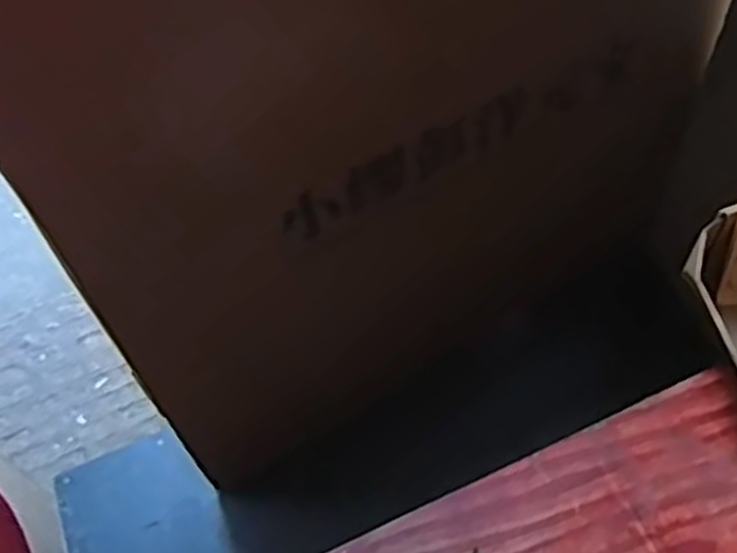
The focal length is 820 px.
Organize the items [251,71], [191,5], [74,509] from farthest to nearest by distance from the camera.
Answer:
[74,509] → [251,71] → [191,5]

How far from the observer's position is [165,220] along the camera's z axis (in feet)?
2.32

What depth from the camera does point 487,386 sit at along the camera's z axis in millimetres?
1148

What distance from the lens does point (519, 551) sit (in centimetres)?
49.4

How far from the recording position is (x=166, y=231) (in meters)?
0.71

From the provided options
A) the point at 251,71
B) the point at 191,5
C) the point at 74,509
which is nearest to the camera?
the point at 191,5

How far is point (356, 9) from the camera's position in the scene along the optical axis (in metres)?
0.65

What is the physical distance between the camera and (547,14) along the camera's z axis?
70.2cm

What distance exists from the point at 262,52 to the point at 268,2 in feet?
0.14

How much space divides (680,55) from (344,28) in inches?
16.44

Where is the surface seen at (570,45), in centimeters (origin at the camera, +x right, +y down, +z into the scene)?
(19.1, -21.7, 74.1)

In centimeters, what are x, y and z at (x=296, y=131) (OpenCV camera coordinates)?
(-5.9, -12.6, 71.2)

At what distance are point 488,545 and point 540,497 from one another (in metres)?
0.04

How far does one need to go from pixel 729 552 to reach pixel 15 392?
1050 mm

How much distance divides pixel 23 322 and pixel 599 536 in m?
1.05

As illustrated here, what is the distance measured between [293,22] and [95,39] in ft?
0.47

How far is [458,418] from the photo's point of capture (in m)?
1.15

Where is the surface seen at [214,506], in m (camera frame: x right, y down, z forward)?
(-0.177, 0.271, 1.031)

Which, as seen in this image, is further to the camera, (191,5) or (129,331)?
(129,331)

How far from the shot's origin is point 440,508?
510 millimetres

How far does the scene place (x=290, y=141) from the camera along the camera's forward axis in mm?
716

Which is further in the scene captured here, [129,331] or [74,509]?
[74,509]

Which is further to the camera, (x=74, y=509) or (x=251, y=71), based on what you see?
(x=74, y=509)
